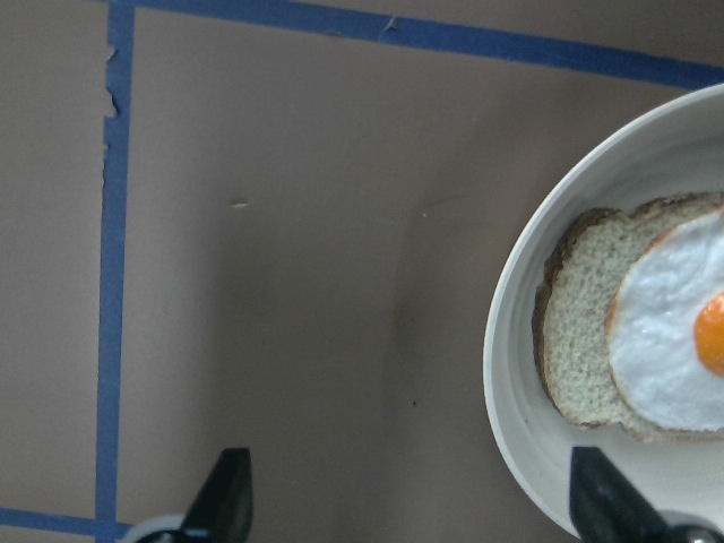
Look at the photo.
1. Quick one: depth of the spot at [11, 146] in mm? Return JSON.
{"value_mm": 208}
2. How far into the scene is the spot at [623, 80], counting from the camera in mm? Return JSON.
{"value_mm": 202}
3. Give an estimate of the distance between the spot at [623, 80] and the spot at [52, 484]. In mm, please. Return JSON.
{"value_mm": 305}
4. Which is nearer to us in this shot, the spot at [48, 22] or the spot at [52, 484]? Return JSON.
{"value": "spot at [48, 22]"}
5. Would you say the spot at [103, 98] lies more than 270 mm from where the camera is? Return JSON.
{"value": false}
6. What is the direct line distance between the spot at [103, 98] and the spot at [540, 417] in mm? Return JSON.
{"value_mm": 220}
